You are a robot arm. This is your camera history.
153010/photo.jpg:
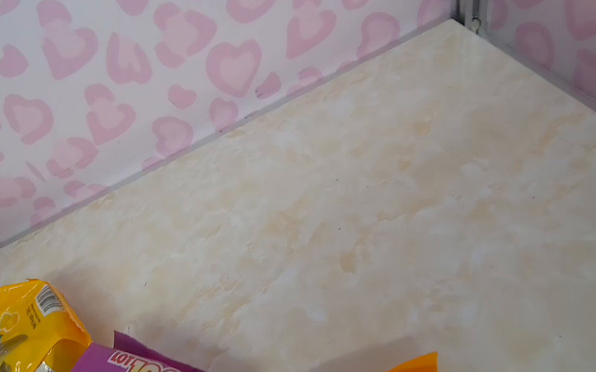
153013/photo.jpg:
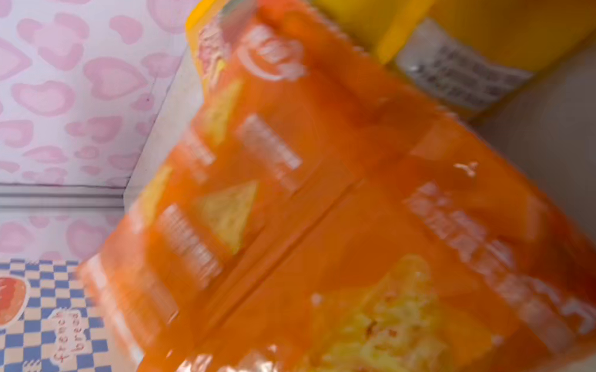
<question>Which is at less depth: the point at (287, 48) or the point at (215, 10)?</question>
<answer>the point at (287, 48)</answer>
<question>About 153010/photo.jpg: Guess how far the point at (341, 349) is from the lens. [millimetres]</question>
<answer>roughly 309 millimetres</answer>
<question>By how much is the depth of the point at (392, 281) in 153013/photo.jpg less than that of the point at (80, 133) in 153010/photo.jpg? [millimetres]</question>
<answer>389 millimetres</answer>
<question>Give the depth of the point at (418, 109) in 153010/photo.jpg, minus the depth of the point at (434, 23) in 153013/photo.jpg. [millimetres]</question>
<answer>348 millimetres</answer>
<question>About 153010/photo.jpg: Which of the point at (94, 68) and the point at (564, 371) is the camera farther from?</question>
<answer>the point at (94, 68)</answer>
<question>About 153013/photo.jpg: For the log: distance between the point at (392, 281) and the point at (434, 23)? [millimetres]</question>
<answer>roughly 60 millimetres</answer>
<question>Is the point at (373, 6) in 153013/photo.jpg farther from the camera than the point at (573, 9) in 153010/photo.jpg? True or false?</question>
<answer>false</answer>
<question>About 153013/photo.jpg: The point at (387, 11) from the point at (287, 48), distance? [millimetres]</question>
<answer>roughly 28 millimetres</answer>
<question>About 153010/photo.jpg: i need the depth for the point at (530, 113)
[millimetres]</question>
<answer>roughly 415 millimetres</answer>
